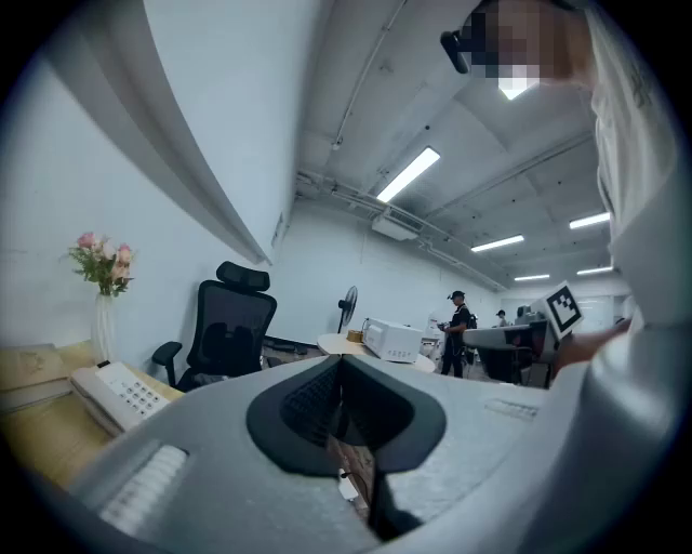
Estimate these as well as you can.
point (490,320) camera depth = 4.82 m
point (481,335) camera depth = 0.19 m
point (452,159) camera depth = 1.79 m
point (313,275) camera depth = 3.23 m
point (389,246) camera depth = 3.80 m
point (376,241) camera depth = 3.71 m
